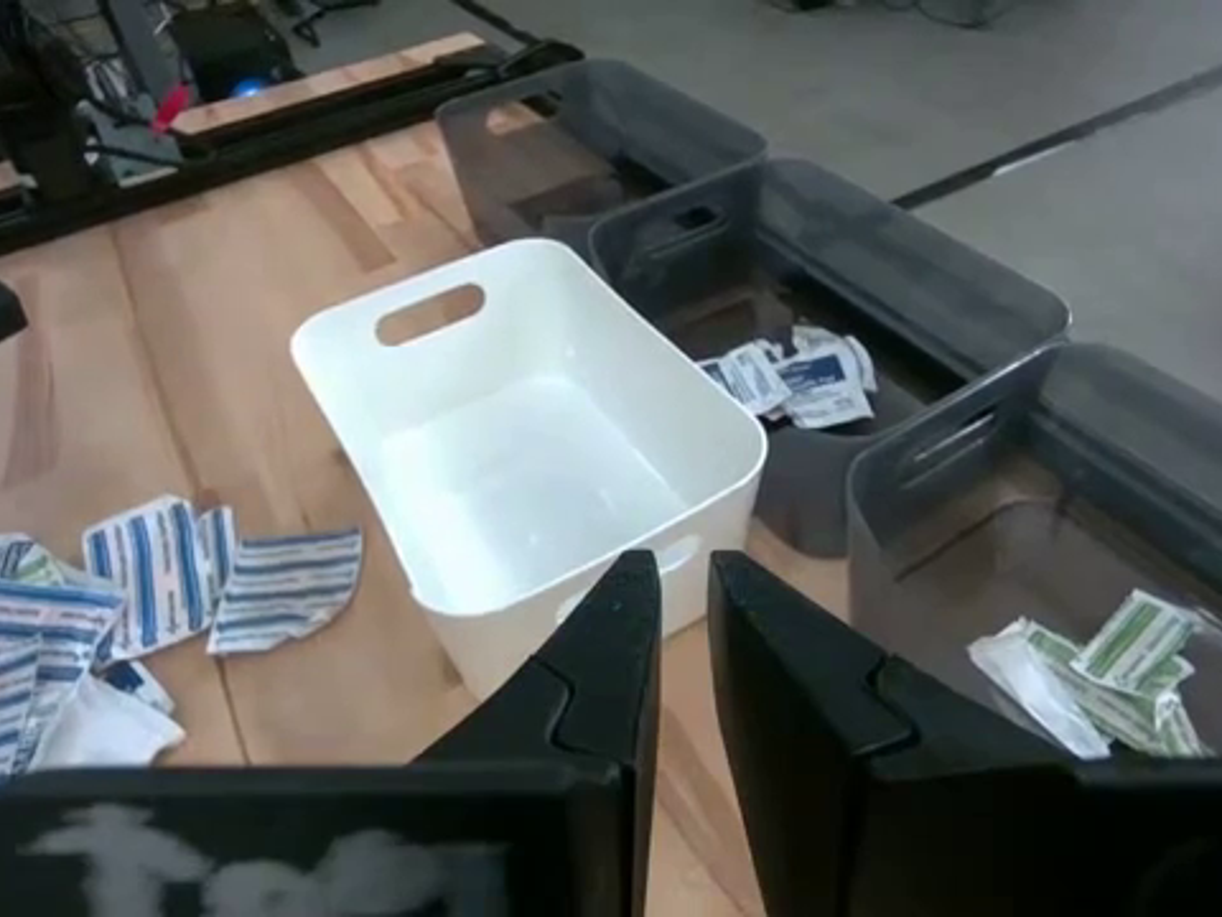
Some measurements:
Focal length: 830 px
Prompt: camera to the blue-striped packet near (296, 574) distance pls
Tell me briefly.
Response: The blue-striped packet near (296, 574) sits about 0.371 meters away.

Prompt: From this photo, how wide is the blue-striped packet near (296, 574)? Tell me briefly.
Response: Best guess: 0.058 meters.

